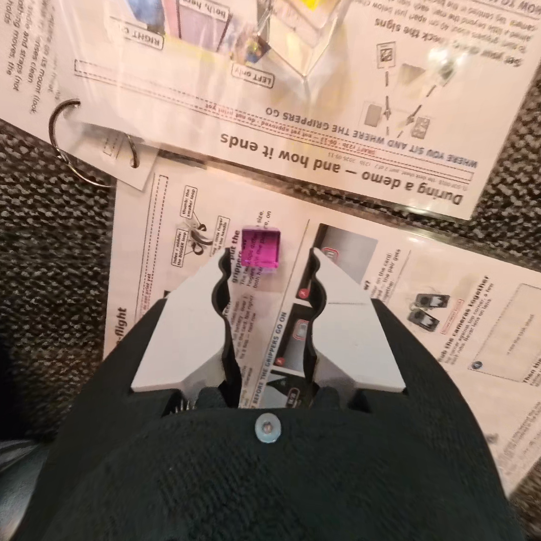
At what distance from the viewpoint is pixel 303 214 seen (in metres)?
0.164

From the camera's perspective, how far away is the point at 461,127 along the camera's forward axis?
151mm

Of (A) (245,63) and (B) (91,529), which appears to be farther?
(A) (245,63)

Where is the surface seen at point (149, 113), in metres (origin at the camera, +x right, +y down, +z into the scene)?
(-0.076, -0.098, 0.142)

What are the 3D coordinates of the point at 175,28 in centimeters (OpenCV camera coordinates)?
(-5.6, -14.2, 13.3)

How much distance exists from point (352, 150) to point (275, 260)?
92mm

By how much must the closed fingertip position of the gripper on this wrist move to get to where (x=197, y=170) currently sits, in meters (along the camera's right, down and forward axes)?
(-0.050, -0.055, 0.002)

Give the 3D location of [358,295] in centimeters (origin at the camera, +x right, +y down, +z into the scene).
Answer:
(3.7, 1.0, 9.4)

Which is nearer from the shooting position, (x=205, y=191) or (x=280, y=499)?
(x=280, y=499)

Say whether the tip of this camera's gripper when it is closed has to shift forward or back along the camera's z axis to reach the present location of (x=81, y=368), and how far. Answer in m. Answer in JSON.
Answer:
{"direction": "forward", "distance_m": 0.048}

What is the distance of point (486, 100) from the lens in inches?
5.79

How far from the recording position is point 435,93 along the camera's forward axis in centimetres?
14.6

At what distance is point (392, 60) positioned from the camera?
141mm

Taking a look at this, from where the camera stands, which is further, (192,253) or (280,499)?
(192,253)

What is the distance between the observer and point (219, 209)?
0.162 m

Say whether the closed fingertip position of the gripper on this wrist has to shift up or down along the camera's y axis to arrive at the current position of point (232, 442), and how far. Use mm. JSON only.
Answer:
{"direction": "down", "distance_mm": 50}

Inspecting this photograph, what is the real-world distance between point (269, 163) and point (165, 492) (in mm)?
161

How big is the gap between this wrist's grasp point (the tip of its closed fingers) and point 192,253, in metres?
0.061

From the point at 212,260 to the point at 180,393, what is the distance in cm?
6.9

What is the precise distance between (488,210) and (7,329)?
39.1cm

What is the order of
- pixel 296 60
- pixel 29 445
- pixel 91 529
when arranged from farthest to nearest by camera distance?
pixel 29 445 → pixel 296 60 → pixel 91 529

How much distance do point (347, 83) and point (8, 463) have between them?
14.50 inches

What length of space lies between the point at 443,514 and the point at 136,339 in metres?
0.085

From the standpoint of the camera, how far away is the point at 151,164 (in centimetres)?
15.3

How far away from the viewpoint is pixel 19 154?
0.503 ft

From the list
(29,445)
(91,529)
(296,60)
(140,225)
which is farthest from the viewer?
(29,445)

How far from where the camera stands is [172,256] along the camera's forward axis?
0.560 feet
